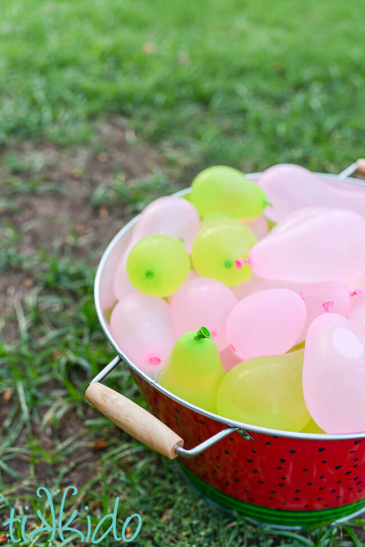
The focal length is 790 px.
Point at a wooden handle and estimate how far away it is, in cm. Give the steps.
Position in the image: (135, 420)
Endpoints: (87, 387), (176, 454)
Apparent span = sqrt((176 - 87)**2 + (454 - 387)**2) = 111 px
Actual span ~ 10.0 cm
Distance = focal length * actual span / apparent span = 790 * 10.0 / 111 = 71.2 cm
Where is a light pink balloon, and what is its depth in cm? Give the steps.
Position in the image: (144, 330)
Endpoints: (130, 293), (158, 370)
Apparent span = sqrt((158 - 130)**2 + (370 - 293)**2) = 82 px
Actual span ~ 8.2 cm
Distance = focal length * actual span / apparent span = 790 * 8.2 / 82 = 79.0 cm
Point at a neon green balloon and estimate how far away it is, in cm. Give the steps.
Position in the image: (266, 392)
Endpoints: (217, 396), (302, 391)
Apparent span = sqrt((302 - 217)**2 + (396 - 391)**2) = 85 px
Actual span ~ 7.9 cm
Distance = focal length * actual span / apparent span = 790 * 7.9 / 85 = 73.4 cm
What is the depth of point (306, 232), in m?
0.801
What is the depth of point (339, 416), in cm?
69.8
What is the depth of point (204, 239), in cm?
83.7
